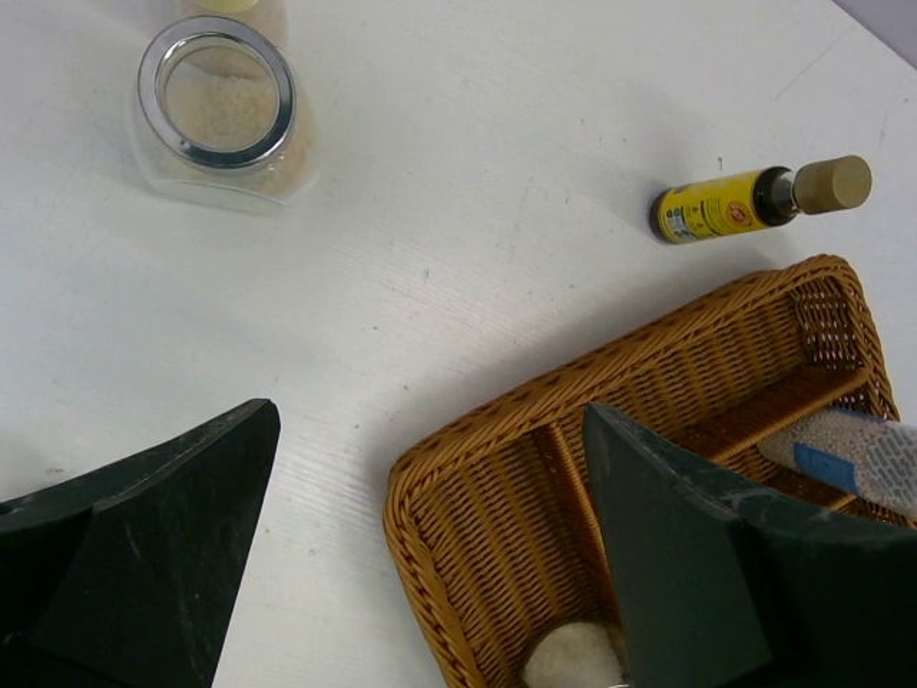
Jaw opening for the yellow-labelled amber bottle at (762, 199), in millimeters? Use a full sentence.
The yellow-labelled amber bottle at (762, 199) is approximately 35mm in width.
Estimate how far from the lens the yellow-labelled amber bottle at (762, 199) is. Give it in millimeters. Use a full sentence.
From where the picture was taken, the yellow-labelled amber bottle at (762, 199) is about 338mm away.
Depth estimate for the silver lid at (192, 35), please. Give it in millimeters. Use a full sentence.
The silver lid at (192, 35) sits 251mm from the camera.
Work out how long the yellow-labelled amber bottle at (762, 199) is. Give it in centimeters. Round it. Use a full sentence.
In the real world, the longest dimension of the yellow-labelled amber bottle at (762, 199) is about 15cm.
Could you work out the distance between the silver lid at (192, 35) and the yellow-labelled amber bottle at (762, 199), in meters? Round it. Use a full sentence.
The real-world distance between the silver lid at (192, 35) and the yellow-labelled amber bottle at (762, 199) is approximately 0.32m.
